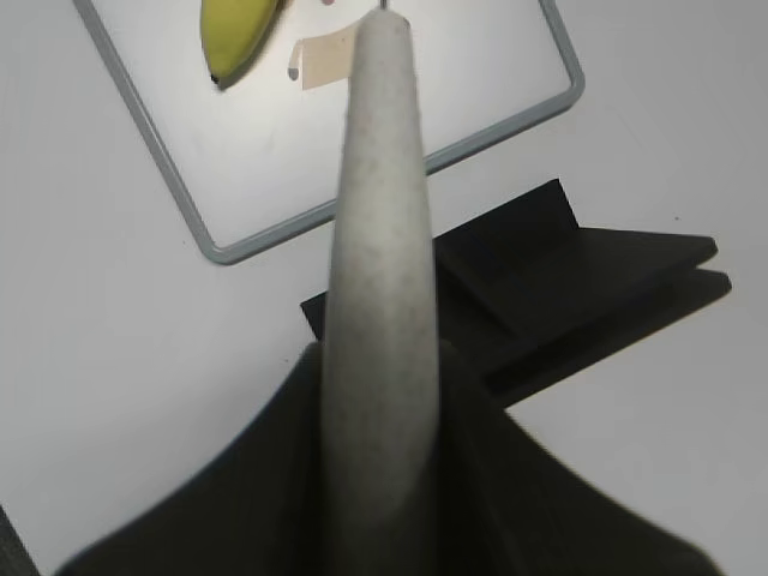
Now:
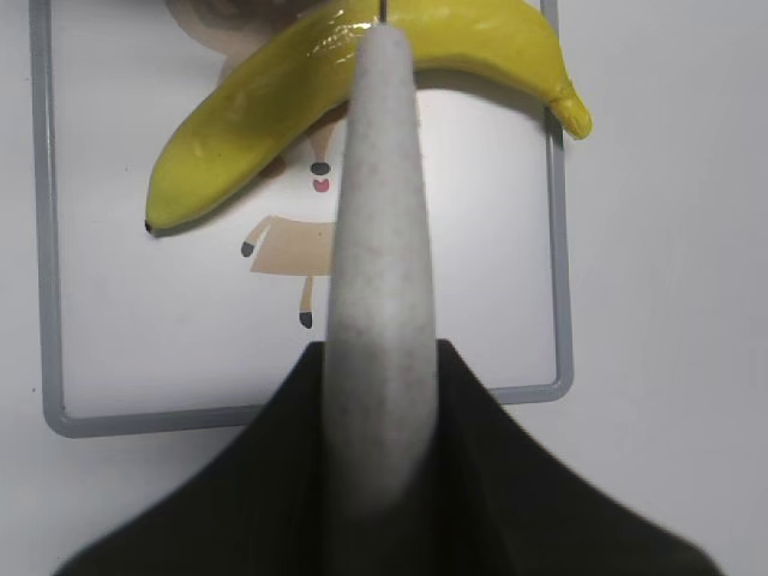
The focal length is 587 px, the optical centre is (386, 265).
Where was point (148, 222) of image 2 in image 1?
[213, 75]
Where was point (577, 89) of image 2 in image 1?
out of view
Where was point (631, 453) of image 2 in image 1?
[648, 122]
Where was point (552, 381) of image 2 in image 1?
[567, 87]
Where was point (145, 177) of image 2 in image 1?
[193, 45]
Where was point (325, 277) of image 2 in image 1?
hidden
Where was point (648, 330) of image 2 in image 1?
[631, 18]
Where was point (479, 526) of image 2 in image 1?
on the gripper
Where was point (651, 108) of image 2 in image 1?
out of view
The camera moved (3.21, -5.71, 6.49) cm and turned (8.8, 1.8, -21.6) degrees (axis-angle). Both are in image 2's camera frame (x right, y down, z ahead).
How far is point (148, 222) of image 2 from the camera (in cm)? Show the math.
In image 1: (213, 75)
Lens distortion: small
Corrected for the turn = (213, 75) rotated by (-8.8, -1.8, 21.6) degrees = (264, 117)
Disparity in x = 264 - 148 = 116 px
Pixels from centre = 264 - 386 = -122 px
Depth = (focal length · move right - pixels from centre · move ahead) / disparity = (587 · 3.21 - (-122) · 6.49) / 116 = (1884.27 - (-791.78)) / 116 = 2676.05 / 116 = 23.1 cm
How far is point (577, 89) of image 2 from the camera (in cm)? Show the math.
In image 1: out of view, so can't triangulate
Depth by eye ≈ 26.6 cm
